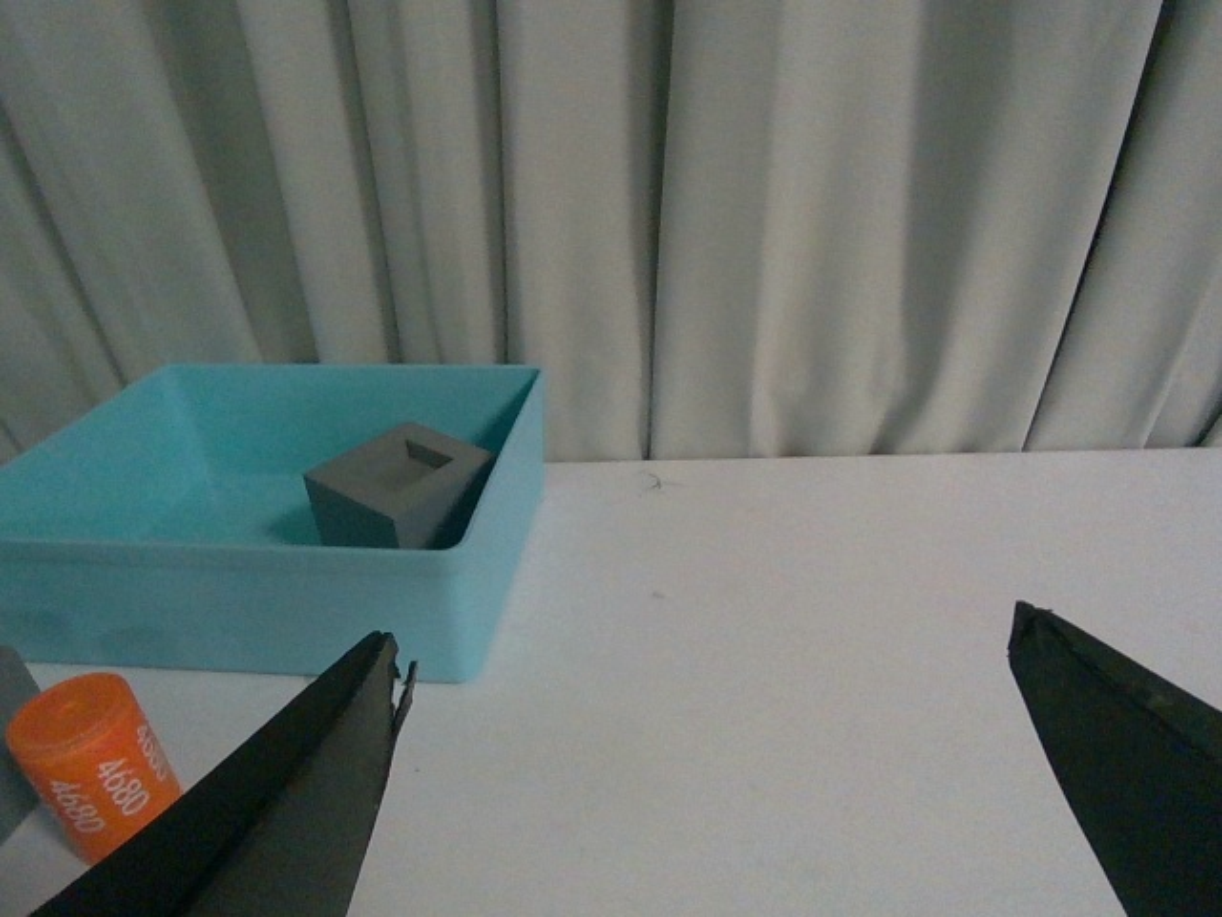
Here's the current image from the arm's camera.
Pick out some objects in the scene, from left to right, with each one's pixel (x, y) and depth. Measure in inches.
- dark gray block: [18, 686]; 14.1 in
- orange cylinder: [86, 746]; 12.5 in
- dark gray block: [411, 486]; 18.8 in

